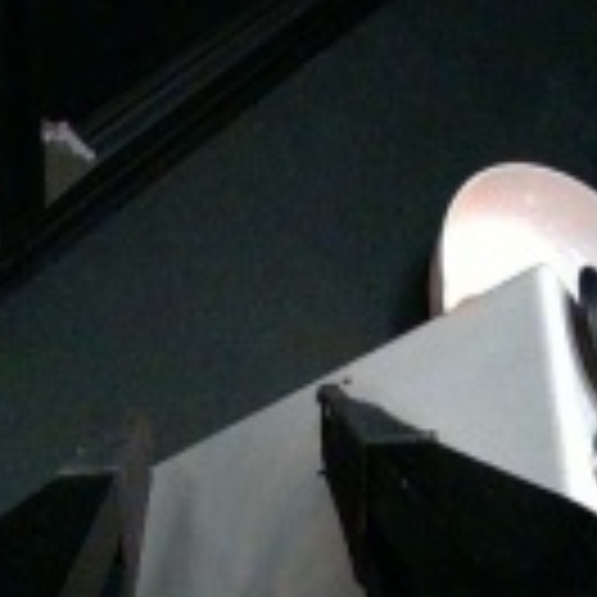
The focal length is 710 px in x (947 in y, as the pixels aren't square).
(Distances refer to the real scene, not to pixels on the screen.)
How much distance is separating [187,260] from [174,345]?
0.032 meters

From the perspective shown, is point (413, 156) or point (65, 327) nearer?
point (65, 327)

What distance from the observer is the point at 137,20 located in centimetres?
27.9

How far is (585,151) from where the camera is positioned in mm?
392

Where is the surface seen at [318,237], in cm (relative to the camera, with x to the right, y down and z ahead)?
(0.8, -2.0, 31.2)

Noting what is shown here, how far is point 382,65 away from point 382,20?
29mm

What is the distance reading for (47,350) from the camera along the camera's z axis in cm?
25.2

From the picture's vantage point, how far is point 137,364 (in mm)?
260

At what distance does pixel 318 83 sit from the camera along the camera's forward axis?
0.359 metres

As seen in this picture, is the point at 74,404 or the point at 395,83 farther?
the point at 395,83

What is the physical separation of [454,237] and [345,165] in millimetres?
60

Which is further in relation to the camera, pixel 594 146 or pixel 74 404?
pixel 594 146

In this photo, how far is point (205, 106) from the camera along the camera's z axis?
319 mm

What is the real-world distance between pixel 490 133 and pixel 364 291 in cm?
11.7

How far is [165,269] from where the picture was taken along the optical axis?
283mm

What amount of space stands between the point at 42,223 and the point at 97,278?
2.6 centimetres

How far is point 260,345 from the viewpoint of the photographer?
279mm

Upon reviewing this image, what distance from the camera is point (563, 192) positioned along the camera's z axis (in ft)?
1.077

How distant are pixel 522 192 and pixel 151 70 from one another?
0.168 m

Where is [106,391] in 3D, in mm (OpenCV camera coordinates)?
(-70, 25, 251)

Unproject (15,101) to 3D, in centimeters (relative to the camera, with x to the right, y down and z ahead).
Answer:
(-9.4, -4.9, 22.9)
